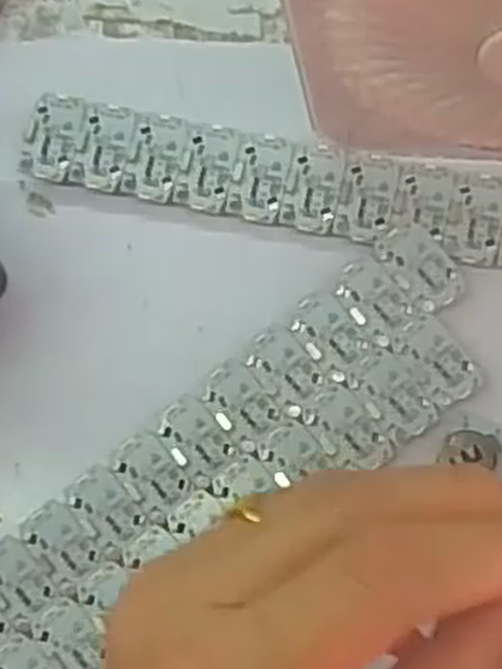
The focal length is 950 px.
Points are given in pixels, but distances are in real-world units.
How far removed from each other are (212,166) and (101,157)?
0.038 m

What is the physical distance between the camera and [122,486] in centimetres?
30.5

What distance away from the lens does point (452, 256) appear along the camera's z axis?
30.4cm

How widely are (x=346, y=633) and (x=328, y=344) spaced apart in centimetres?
14.2

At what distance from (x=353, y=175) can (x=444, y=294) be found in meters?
0.051

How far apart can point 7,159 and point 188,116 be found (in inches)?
2.56

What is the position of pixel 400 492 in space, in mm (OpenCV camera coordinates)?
(31, 33, 192)

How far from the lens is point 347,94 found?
288mm

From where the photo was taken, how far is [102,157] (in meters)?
0.330

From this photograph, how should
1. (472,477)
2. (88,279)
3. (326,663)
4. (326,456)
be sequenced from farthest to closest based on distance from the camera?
(88,279), (326,456), (472,477), (326,663)

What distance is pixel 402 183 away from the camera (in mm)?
313

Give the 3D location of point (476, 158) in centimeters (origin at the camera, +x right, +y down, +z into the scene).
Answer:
(7.4, -5.8, 31.1)

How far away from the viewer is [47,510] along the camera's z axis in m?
0.307

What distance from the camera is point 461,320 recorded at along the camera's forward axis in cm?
29.9

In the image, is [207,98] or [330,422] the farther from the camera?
[207,98]

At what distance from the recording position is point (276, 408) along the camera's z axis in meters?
0.303

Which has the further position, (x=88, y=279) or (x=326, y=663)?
(x=88, y=279)

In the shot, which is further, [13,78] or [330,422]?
[13,78]

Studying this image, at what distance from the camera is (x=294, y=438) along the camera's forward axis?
0.984 ft

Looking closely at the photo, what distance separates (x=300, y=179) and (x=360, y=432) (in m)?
0.087

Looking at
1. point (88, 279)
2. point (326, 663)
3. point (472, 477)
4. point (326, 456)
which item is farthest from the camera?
point (88, 279)

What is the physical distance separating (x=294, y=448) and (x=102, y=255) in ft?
0.306

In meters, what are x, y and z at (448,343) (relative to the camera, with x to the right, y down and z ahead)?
(0.063, 0.003, 0.297)
